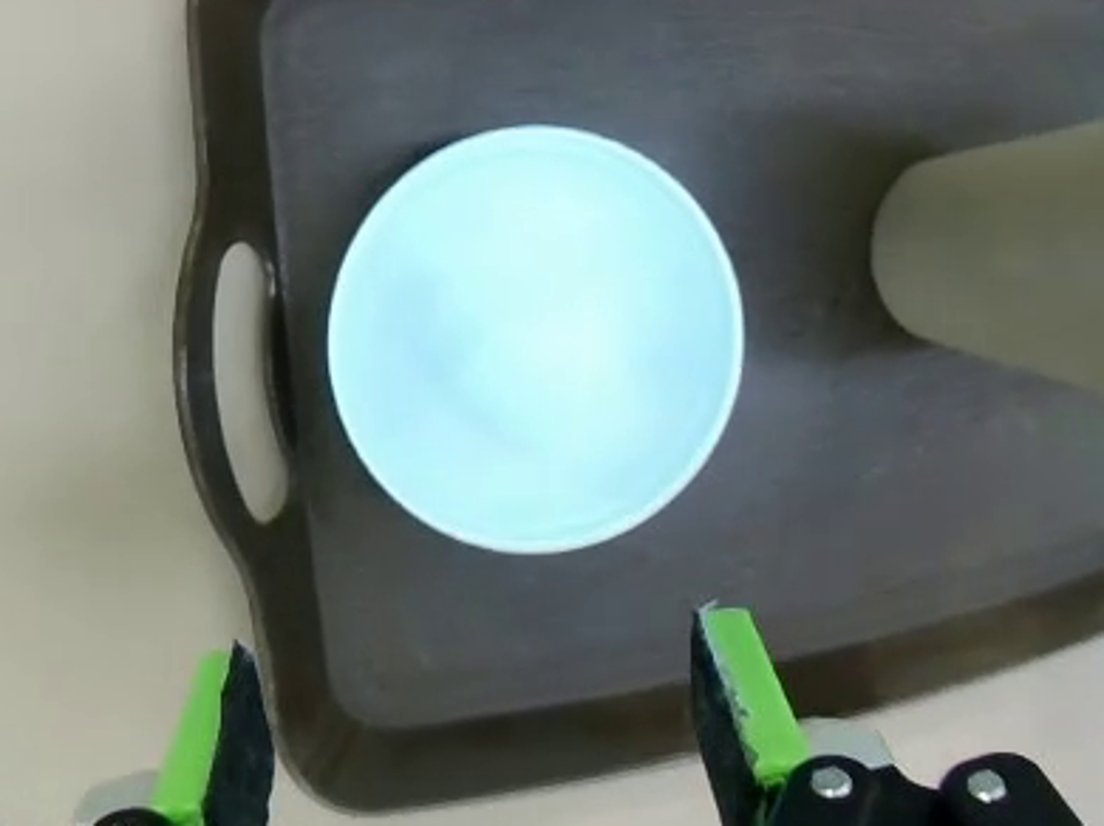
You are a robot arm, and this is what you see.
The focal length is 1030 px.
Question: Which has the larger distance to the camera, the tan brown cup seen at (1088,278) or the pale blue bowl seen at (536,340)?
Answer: The pale blue bowl is farther.

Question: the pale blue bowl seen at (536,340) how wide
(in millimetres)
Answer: Roughly 114 millimetres.

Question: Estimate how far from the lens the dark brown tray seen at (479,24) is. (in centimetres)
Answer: Around 32.0 centimetres.

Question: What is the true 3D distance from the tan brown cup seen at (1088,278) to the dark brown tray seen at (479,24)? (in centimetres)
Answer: It comes to 19.6 centimetres.

